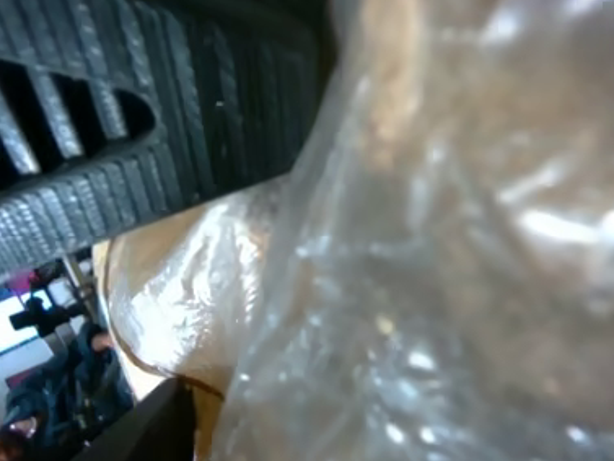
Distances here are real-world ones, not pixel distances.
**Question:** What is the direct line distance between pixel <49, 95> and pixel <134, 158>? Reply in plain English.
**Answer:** About 0.9 cm apart.

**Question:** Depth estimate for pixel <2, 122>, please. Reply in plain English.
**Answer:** Depth: 4.7 cm.

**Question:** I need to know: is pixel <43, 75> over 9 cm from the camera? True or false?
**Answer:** false

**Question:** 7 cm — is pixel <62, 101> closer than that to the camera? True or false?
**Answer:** true

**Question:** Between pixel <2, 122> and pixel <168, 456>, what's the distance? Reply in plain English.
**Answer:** ~4.6 cm

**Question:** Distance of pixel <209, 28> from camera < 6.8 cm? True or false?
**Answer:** true

